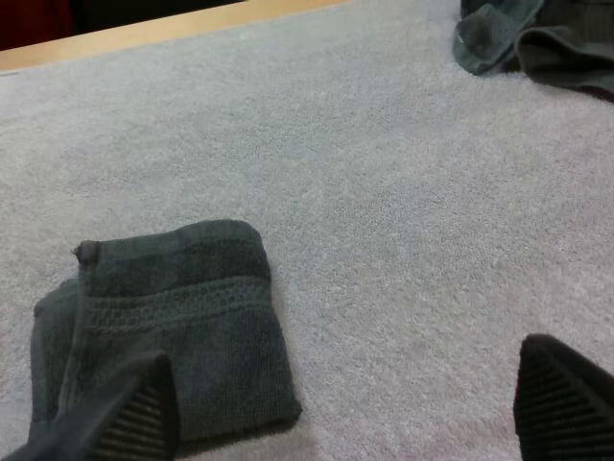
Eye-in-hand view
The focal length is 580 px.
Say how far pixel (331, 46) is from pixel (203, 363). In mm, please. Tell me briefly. Pixel (331, 46) and pixel (203, 363) sit about 371 millimeters from each other.
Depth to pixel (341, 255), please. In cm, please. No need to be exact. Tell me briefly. Along the camera's viewing axis, pixel (341, 255) is 41 centimeters out.
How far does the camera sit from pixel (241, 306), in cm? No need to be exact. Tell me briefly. The camera sees pixel (241, 306) at a depth of 36 centimeters.
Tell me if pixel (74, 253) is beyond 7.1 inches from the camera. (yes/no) yes
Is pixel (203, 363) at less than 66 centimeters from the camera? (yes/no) yes
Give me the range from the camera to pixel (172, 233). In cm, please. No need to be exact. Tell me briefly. Pixel (172, 233) lies at roughly 39 centimeters from the camera.
